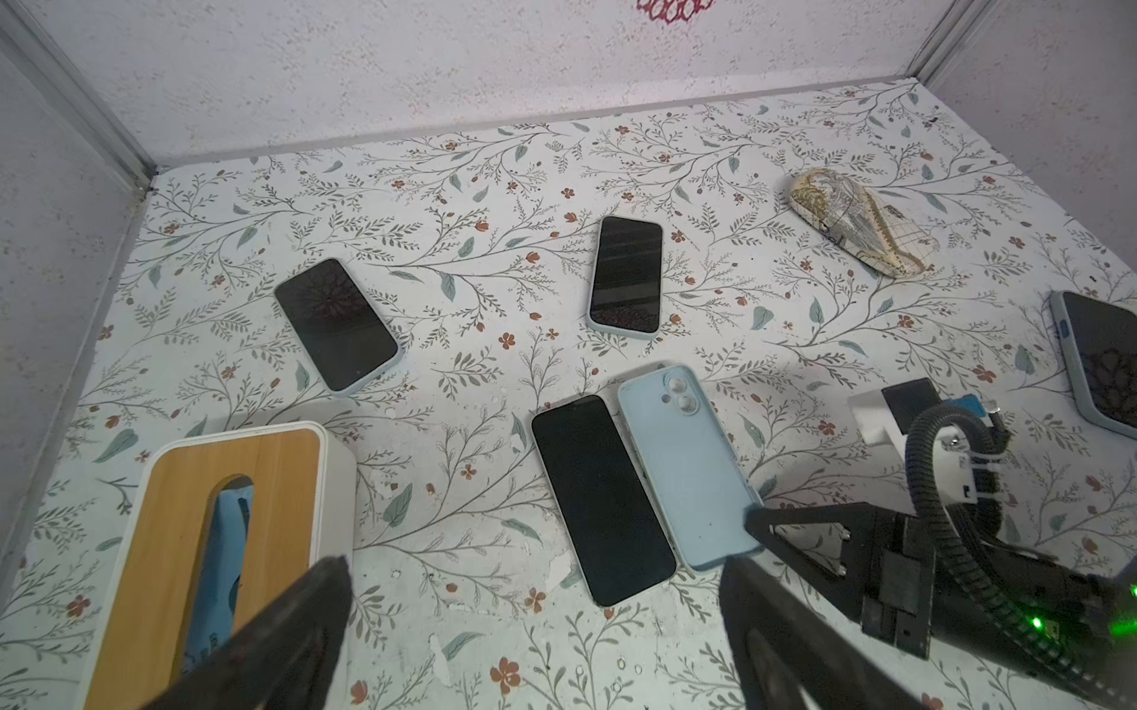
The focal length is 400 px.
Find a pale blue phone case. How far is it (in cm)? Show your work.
Position in the image: (704, 494)
Edges: (648, 484), (732, 448)
Apparent size = sqrt((732 - 648)^2 + (484 - 448)^2) = 91 px
True size: about 8.1 cm
Depth = focal length * true size / apparent size = 400 * 8.1 / 91 = 35.6 cm
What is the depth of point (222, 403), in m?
0.357
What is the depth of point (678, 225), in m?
0.467
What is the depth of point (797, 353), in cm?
38.8
